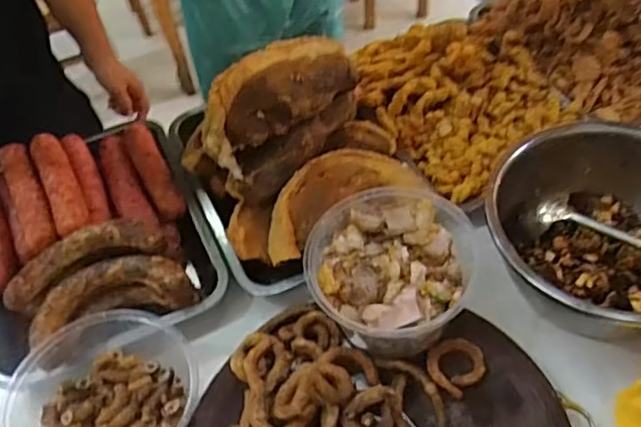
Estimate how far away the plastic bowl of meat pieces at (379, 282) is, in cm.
60.3
